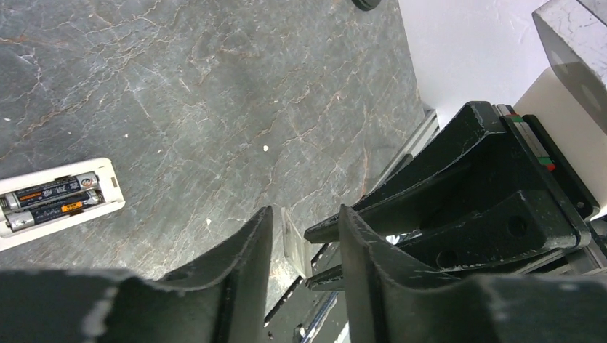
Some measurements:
From where this photo was taken, how far away is the surface at <126, 36>, in mm?
232 mm
From where this photo was taken, how far away is the surface at <364, 305>, in mm?
79 mm
From where this photo was taken, how far away is the surface at <141, 42>, in mm?
240 mm
From where this photo was taken, how far away is the surface at <569, 237>, in mm?
104 mm
From where this photo was taken, how far away is the surface at <13, 216>, in mm?
169 mm
From where this photo was taken, how far away is the surface at <29, 187>, in mm?
175 mm
